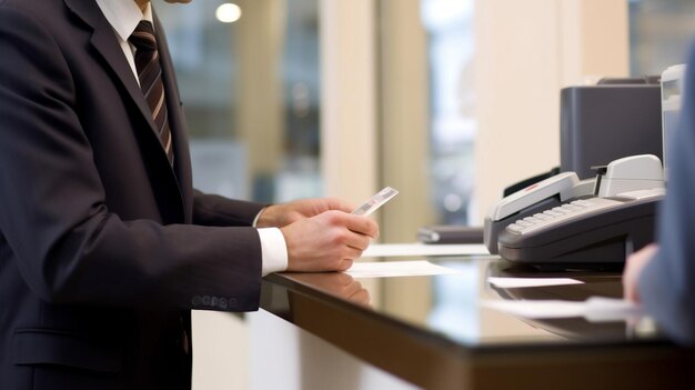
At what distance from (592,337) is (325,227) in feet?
2.41

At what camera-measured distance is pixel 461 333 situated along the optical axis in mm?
717

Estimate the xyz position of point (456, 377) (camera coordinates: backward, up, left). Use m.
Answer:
(-0.70, -0.14, -0.09)

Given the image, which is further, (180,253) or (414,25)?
(414,25)

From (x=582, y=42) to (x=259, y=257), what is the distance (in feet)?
6.37

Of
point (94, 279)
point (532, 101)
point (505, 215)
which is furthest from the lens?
point (532, 101)

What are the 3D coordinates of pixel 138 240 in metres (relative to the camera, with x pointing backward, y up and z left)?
(-1.29, -0.07, 0.31)

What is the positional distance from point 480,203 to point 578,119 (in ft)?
5.44

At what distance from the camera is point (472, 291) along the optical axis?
1.10 m

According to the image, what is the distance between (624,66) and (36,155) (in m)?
2.20

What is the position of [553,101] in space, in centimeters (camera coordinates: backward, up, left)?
(-310, 33, -72)

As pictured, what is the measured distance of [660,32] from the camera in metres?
3.08

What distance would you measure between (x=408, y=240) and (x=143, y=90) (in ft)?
11.2

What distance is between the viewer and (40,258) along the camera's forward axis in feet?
4.15

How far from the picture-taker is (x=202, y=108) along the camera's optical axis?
5.22 metres

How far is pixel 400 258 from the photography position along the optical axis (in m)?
1.74

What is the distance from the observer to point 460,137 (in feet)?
14.4

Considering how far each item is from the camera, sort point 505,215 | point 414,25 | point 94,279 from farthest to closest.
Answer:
point 414,25, point 505,215, point 94,279

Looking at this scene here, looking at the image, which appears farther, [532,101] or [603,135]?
[532,101]

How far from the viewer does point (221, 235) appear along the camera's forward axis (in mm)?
1333

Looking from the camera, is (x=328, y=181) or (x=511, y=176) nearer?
(x=511, y=176)

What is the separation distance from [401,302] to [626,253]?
0.50 meters

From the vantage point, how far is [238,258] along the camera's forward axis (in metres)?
1.32
